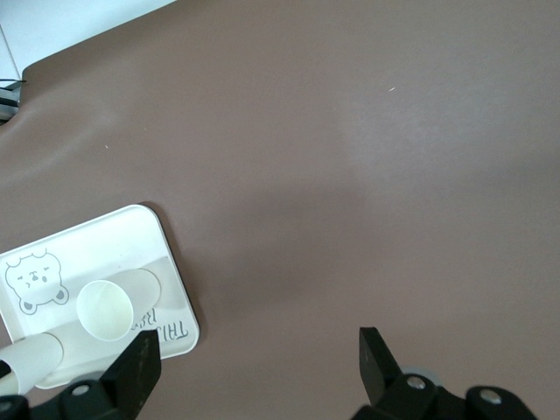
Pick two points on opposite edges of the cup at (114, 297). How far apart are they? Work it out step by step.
Real size ≈ 7.4 cm
Edge pixels: (97, 280), (138, 321)
Size in the image = √((138 - 97)² + (321 - 280)²) = 58 px
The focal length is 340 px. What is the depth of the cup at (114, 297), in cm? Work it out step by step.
Depth = focal length · real size / size in the image = 340 · 7.4 / 58 = 43.4 cm
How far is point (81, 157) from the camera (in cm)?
47.8
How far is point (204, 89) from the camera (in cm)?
43.5
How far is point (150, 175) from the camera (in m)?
0.463
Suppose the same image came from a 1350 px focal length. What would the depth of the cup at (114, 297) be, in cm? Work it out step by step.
Depth = focal length · real size / size in the image = 1350 · 7.4 / 58 = 172.2 cm
